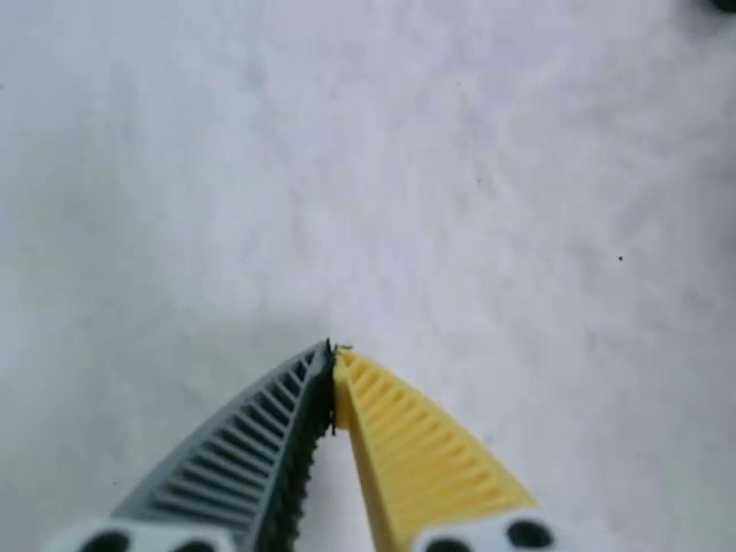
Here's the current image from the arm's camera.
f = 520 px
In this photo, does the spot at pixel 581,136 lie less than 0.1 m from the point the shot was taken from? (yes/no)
no
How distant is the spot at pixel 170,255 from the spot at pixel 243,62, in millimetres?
65 mm
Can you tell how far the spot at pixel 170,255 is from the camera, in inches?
6.1 in
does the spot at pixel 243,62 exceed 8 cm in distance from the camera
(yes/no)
yes
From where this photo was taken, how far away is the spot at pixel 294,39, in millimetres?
164 mm
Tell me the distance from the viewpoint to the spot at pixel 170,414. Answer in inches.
5.8 in
